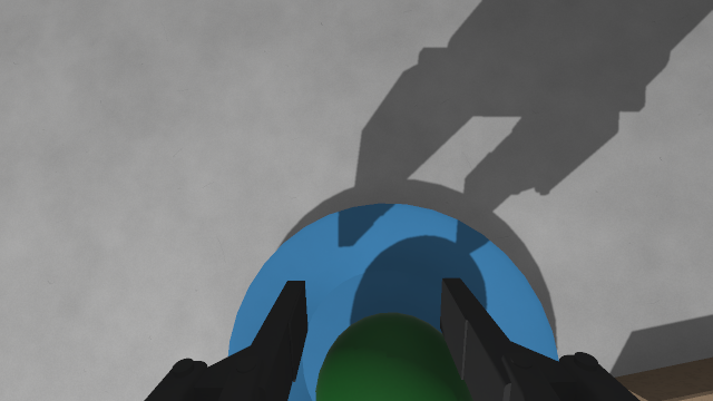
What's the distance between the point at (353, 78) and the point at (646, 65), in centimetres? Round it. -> Approx. 17 cm
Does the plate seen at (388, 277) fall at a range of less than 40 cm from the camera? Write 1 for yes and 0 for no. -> 1
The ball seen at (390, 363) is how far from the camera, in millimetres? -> Approx. 105 mm
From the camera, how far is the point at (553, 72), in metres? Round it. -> Approx. 0.18 m
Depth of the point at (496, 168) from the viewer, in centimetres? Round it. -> Approx. 17 cm
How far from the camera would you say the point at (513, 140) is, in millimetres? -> Approx. 176 mm
